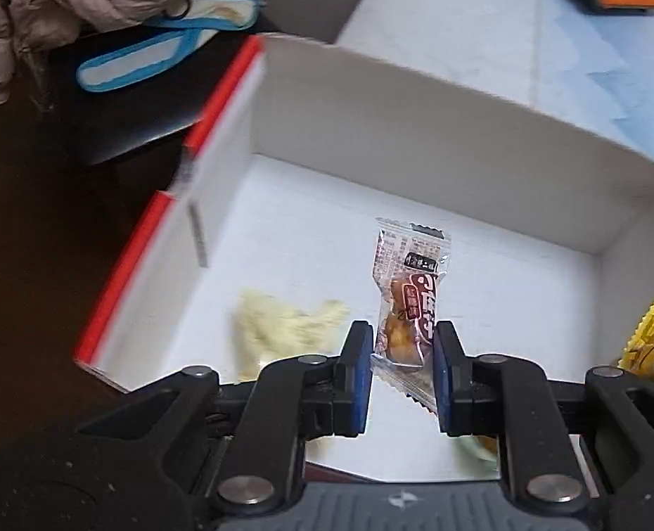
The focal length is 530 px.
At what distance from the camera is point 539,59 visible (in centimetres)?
47.0

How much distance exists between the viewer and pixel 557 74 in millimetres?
463

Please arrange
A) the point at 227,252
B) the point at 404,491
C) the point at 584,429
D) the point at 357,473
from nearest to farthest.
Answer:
the point at 404,491 < the point at 584,429 < the point at 357,473 < the point at 227,252

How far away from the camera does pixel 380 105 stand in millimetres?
304

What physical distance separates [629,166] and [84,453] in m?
0.317

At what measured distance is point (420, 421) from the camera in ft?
0.966

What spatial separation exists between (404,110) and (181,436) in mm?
262

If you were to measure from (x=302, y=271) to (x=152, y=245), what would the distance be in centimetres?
12.8

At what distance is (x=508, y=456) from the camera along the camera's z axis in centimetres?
6.9

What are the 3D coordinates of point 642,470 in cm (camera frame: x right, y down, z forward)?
(4.2, 3.0, 5.9)

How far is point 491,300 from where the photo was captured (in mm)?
336

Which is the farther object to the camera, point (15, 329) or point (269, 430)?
point (15, 329)

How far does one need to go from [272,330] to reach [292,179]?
13.1cm

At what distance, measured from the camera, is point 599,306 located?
0.338 m

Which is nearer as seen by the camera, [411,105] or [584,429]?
[584,429]

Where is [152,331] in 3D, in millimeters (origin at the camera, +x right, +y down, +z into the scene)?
(-90, 35, 260)

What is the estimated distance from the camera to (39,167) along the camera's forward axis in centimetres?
116.3

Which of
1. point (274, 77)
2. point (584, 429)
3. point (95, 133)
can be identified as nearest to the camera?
point (584, 429)

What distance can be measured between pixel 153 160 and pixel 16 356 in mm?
508

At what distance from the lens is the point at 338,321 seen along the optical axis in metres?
0.287

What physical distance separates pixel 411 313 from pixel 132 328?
0.135 metres

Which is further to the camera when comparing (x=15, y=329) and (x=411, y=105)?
(x=15, y=329)

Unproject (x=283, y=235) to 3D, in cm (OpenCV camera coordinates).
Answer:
(-2.9, -1.9, 34.3)
